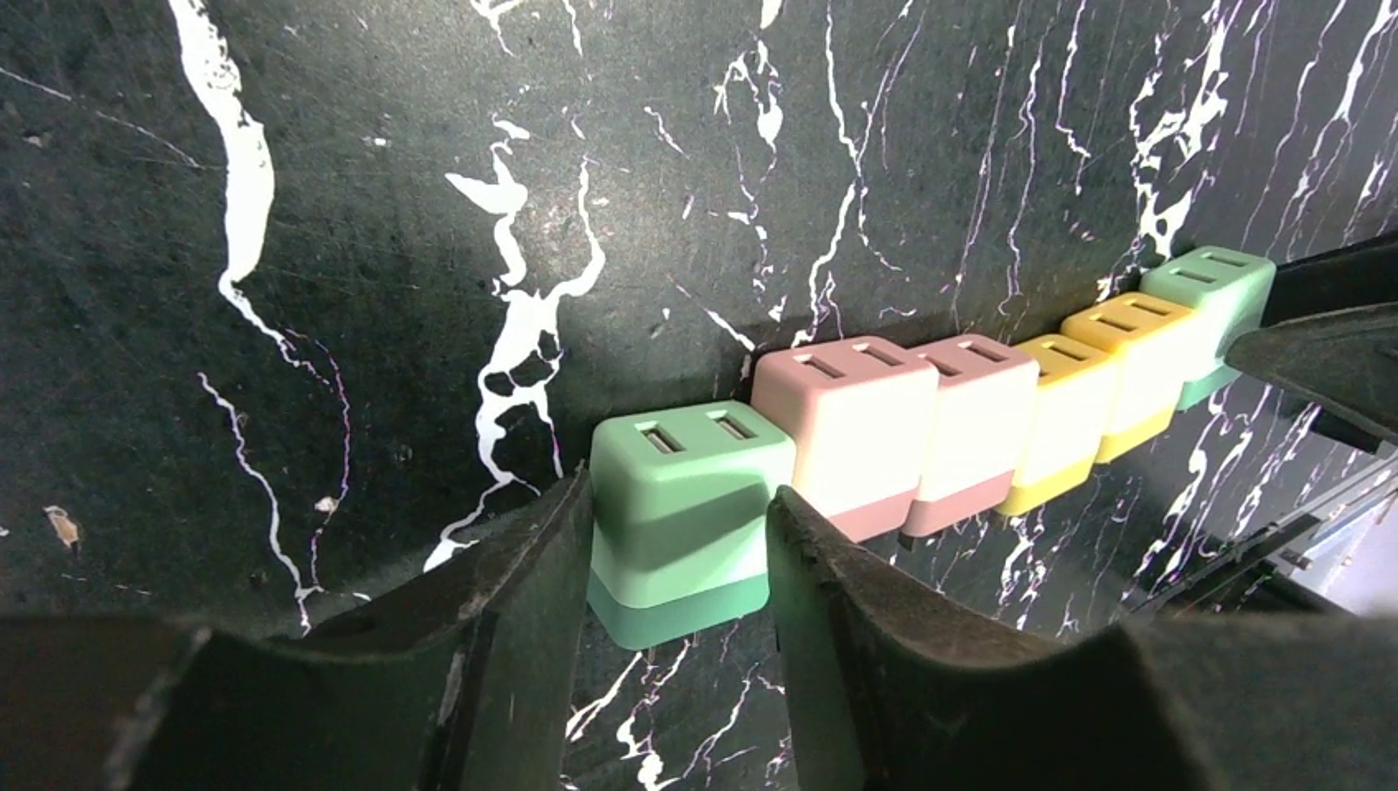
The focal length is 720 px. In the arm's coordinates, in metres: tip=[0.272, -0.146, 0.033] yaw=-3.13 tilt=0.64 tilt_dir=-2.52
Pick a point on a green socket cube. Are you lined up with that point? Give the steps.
Green socket cube: at (691, 462)
Going straight down, the gripper lands at: (674, 486)
Error right in the picture ~ 0.000 m
Error up in the picture ~ 0.011 m
Picture right, in the arm's axes = (cos(yaw), sin(yaw)) = (cos(-3.13), sin(-3.13)) = (-1.000, -0.012)
Picture up, in the arm's axes = (-sin(yaw), cos(yaw)) = (0.012, -1.000)
Move = error right * picture right + error up * picture up = 0.000 * (-1.000, -0.012) + 0.011 * (0.012, -1.000) = (0.000, -0.011) m
Target = tip + move = (0.272, -0.146) + (0.000, -0.011) = (0.272, -0.157) m
Distance to move = sqrt(0.000**2 + (-0.011)**2) = 0.011 m
Lined up (within 0.02 m)? 0.011 < 0.02, so yes
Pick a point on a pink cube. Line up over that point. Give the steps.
Pink cube: at (841, 391)
Going straight down, the gripper lands at: (674, 486)
Error right in the picture ~ 0.037 m
Error up in the picture ~ 0.016 m
Picture right, in the arm's axes = (cos(yaw), sin(yaw)) = (cos(-3.13), sin(-3.13)) = (-1.000, -0.012)
Picture up, in the arm's axes = (-sin(yaw), cos(yaw)) = (0.012, -1.000)
Move = error right * picture right + error up * picture up = 0.037 * (-1.000, -0.012) + 0.016 * (0.012, -1.000) = (-0.037, -0.016) m
Target = tip + move = (0.272, -0.146) + (-0.037, -0.016) = (0.235, -0.162) m
Distance to move = sqrt((-0.037)**2 + (-0.016)**2) = 0.040 m
Lined up before moving (within 0.02 m)? 0.040 >= 0.02, so no
